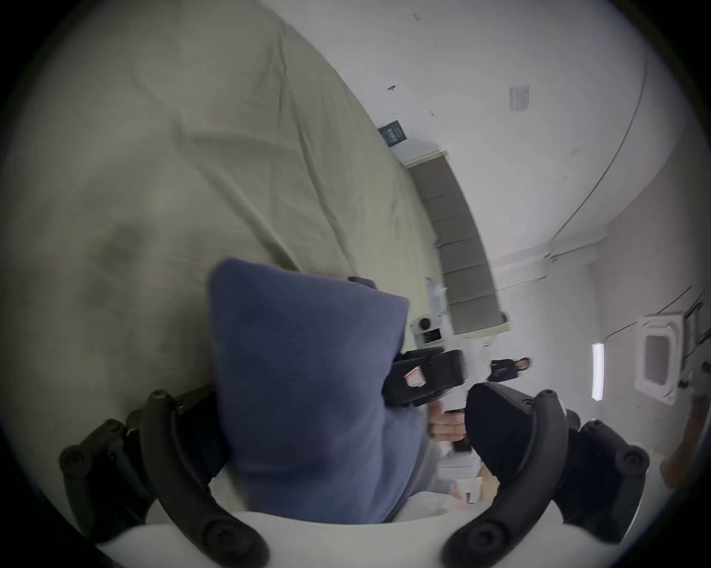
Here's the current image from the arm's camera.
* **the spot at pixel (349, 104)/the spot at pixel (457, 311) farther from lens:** the spot at pixel (457, 311)
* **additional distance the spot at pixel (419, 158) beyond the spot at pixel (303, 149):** 110 centimetres
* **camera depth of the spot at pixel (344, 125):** 29 centimetres
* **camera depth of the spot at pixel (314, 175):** 17 centimetres
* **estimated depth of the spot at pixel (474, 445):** 6 centimetres
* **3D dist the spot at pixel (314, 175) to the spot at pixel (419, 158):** 143 centimetres
